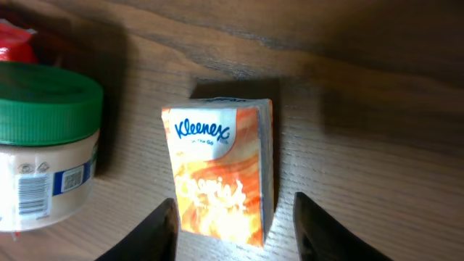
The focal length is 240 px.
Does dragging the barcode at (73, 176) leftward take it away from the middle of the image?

Yes.

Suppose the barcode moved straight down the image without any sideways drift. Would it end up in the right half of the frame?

No.

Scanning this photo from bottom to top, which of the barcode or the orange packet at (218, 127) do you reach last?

The orange packet.

